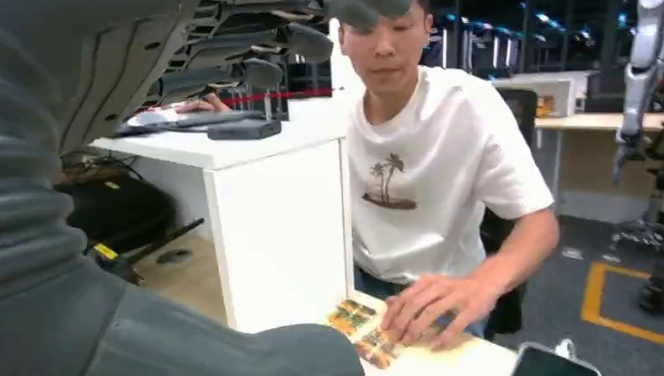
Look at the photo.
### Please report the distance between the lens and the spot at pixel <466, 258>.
709 mm

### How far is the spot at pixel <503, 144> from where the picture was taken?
594 mm

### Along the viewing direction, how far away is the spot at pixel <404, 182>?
643 mm

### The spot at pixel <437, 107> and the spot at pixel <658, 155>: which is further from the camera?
The spot at pixel <658, 155>

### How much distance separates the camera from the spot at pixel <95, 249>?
579 mm

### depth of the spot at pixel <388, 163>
652 mm

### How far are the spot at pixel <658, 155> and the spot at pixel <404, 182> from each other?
1685 mm

